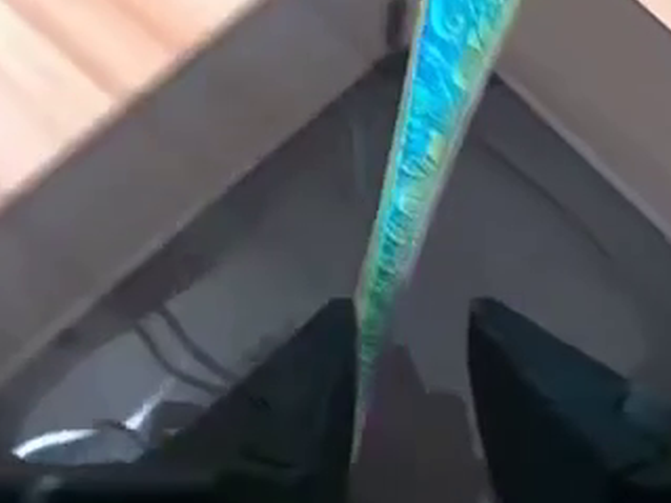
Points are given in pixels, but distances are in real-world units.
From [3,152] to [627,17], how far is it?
0.596 feet

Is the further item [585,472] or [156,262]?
[156,262]

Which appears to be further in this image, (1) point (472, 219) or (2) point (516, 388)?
(1) point (472, 219)

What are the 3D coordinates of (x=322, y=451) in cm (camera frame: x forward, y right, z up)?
(6.5, -0.1, -1.9)

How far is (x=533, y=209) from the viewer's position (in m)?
0.180

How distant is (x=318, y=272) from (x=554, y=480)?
108mm

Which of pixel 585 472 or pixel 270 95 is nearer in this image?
pixel 585 472

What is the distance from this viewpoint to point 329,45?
0.632ft

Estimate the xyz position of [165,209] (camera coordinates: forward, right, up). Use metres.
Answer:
(0.183, -0.045, 0.011)

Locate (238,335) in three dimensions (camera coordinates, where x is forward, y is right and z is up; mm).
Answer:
(174, -24, -21)

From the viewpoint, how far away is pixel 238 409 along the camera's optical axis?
7.0 centimetres

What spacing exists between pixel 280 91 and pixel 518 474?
0.133 m

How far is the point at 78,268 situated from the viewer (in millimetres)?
180

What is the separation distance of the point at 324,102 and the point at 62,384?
99mm

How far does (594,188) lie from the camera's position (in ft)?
0.596

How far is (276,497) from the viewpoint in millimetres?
45

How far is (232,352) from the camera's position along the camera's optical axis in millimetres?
174

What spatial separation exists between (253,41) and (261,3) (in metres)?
0.012

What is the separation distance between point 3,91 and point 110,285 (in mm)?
63

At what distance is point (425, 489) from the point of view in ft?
0.545

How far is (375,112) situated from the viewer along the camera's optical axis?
0.185 m
